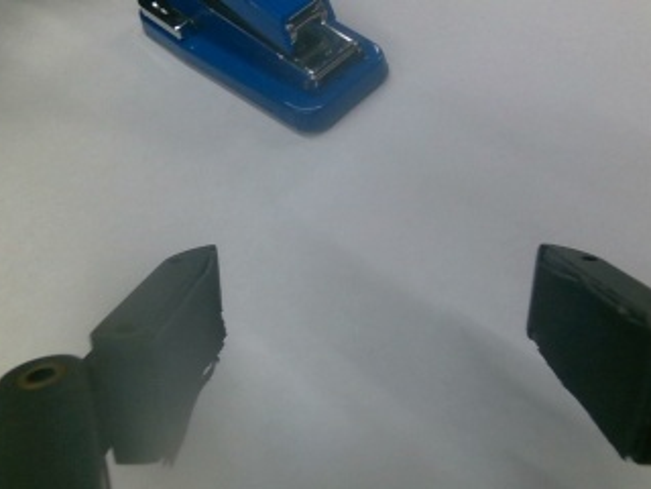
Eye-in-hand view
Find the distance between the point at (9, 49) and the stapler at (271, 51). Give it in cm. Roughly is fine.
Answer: ~17cm.
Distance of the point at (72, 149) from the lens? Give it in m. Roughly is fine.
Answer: ~0.20m.
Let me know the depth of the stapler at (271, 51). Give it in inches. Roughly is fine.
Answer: ~7in.
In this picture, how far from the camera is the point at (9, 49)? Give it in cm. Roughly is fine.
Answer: ~24cm.
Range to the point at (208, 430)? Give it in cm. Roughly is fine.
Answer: ~13cm.
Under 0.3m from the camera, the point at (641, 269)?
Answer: Yes.
